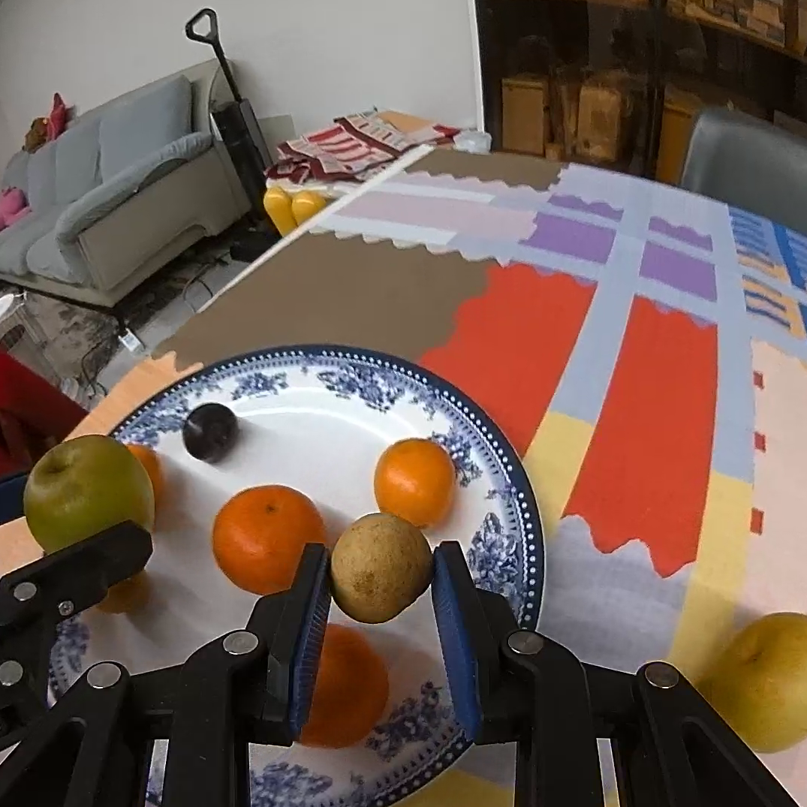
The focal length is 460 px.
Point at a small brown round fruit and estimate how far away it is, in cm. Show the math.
Location: (380, 556)
Edges: (331, 567), (431, 567)
Apparent size = 431 − 331 = 100 px
True size ≈ 2.4 cm
Depth = focal length × true size ÷ apparent size = 460 × 2.4 ÷ 100 = 11.0 cm
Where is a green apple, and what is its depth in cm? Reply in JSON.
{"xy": [88, 485], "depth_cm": 12.3}
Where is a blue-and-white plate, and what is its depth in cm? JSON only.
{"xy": [317, 411], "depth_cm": 21.7}
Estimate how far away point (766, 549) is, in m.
0.14
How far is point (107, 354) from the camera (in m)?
1.56
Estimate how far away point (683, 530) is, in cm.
15.8
